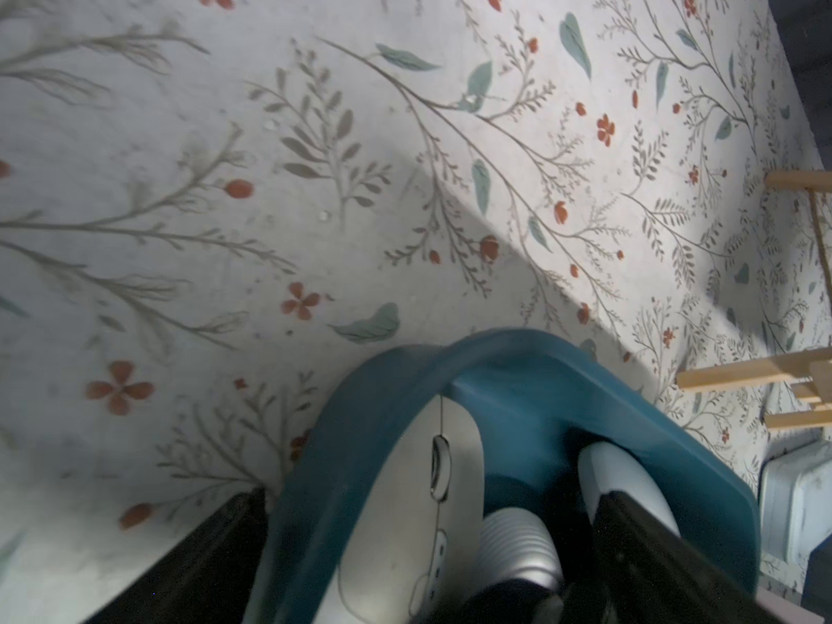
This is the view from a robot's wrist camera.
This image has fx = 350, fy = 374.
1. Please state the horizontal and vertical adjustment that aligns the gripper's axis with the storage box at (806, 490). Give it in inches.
right by 14.3; down by 8.1
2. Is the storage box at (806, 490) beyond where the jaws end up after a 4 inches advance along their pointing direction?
yes
